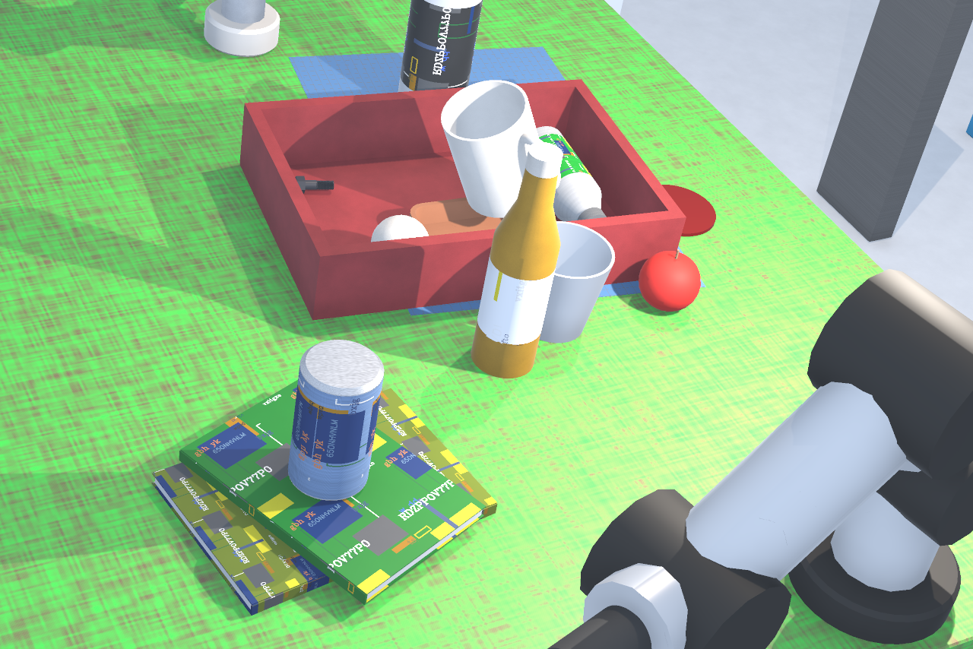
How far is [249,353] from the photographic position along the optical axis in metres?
1.551

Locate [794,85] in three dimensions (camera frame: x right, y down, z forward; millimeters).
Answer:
(691, -536, 3836)

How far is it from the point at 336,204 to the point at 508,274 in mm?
304

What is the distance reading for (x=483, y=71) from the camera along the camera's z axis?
2.005 metres

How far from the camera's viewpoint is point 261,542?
4.454 ft

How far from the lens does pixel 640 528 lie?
125.9cm

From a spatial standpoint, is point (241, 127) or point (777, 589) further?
point (241, 127)

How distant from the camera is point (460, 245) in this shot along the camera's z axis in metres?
1.610

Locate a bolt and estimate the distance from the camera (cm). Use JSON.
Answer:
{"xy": [314, 184], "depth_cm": 174.9}

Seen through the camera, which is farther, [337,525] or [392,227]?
[392,227]

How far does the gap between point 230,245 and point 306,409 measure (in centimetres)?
38.3

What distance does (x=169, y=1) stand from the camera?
6.628ft

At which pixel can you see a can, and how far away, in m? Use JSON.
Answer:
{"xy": [334, 419], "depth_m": 1.328}

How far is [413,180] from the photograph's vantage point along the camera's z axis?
5.911 ft

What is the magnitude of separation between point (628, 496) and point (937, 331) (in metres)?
0.369

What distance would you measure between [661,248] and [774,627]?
53.0 centimetres

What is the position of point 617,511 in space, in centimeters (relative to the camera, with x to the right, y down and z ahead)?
(11.2, 16.0, 146.6)

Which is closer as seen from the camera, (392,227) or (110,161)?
(392,227)

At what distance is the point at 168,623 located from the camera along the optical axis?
1295mm
